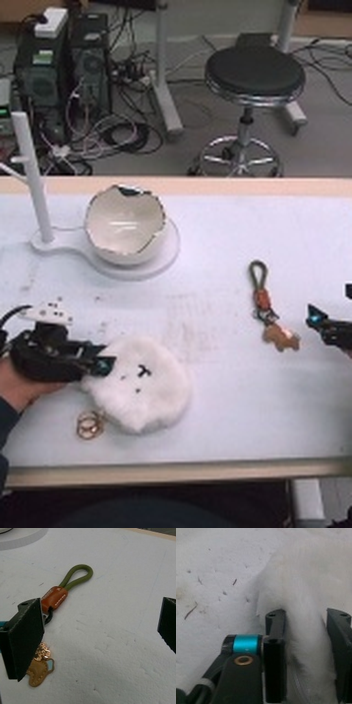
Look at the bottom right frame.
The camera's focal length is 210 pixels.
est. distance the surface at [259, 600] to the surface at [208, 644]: 3.6 cm.
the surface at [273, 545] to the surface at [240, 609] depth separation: 3.9 cm.
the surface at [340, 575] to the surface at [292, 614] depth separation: 5.4 cm.
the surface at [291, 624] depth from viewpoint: 10.3 cm.
